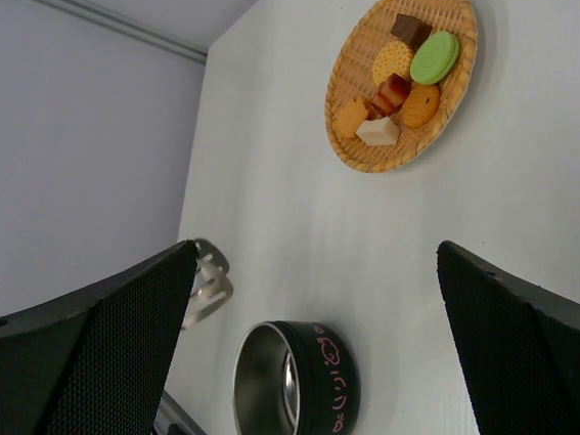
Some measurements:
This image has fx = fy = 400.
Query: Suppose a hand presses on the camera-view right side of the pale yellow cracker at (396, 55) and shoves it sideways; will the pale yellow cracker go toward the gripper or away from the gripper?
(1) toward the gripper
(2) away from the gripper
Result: (1)
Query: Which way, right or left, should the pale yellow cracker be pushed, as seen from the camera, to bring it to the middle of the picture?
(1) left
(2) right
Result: (1)
